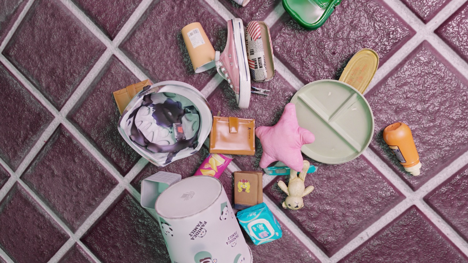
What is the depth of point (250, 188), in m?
0.986
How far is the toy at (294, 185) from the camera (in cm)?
94.8
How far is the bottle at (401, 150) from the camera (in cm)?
87.3
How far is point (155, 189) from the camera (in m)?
0.975
